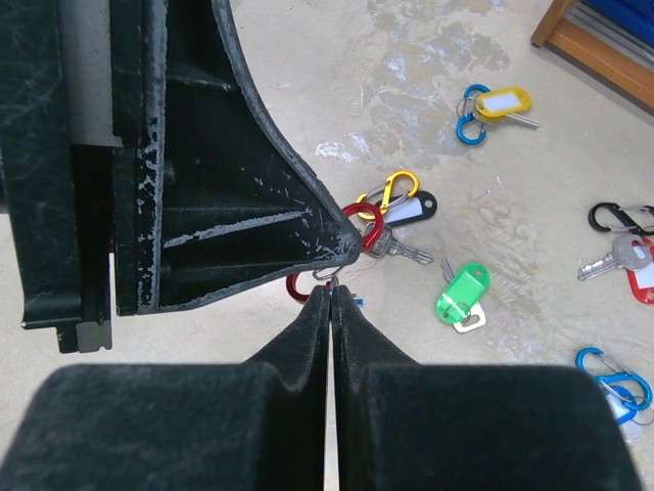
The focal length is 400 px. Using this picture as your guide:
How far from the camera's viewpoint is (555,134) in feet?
1.000

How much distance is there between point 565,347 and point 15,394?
0.388 metres

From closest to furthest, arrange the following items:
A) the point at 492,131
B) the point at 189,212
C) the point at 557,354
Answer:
the point at 189,212 → the point at 557,354 → the point at 492,131

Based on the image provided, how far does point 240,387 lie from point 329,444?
0.217ft

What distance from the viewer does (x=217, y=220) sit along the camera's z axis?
0.113 metres

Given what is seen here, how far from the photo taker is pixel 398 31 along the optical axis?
32.8cm

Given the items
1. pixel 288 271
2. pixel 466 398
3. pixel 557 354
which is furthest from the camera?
pixel 557 354

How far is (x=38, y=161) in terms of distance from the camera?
6.8 centimetres

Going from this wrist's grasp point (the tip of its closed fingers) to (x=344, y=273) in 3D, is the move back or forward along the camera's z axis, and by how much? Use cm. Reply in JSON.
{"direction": "forward", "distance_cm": 14.1}

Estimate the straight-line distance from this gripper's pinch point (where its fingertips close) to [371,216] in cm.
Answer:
14.9

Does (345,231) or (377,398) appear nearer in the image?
(377,398)

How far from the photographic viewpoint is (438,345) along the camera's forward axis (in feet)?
0.912

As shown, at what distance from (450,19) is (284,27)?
137mm

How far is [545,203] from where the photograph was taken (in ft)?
0.966

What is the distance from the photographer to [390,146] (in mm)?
308

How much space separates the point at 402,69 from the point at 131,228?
288 millimetres

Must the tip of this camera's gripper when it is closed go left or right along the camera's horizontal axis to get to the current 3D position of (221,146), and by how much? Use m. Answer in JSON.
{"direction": "left", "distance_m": 0.029}

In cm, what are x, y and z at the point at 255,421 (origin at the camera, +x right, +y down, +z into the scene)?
(-0.6, 1.4, 3.3)

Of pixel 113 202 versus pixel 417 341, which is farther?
pixel 417 341

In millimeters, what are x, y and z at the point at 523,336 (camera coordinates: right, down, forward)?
(132, 59, 277)

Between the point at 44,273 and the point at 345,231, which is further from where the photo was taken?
the point at 345,231

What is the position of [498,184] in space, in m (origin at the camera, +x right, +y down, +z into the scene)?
(0.123, -0.050, 0.299)

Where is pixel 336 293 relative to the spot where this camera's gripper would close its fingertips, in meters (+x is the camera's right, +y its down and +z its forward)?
(0.002, -0.002, -0.015)

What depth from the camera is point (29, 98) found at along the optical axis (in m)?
0.064

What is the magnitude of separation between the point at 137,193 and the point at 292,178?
4.8 centimetres

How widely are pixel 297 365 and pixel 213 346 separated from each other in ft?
0.741

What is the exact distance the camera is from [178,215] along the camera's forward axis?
10.8 cm
